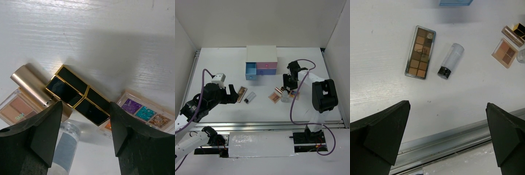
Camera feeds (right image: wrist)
Operator: If the end effector travels 30 cm straight along where it's pointed, does it stop short of the black cap seen at (444, 72)? Answer yes or no.
Robot: No.
Operator: pointing line of jaws within 4.9 cm of the long brown eyeshadow palette seen at (420, 52)
Answer yes or no.
Robot: No.
Operator: distance from camera to the metal rail seen at (456, 137)?
Robot: The depth is 38.0 cm.
Operator: Would the long brown eyeshadow palette seen at (420, 52) remain out ahead of the end effector after it moves 14 cm forward? Answer yes or no.
Robot: Yes.
Operator: Should the end effector go left or right so it's aligned with the metal rail seen at (456, 137)?
Robot: From what I can see, right.
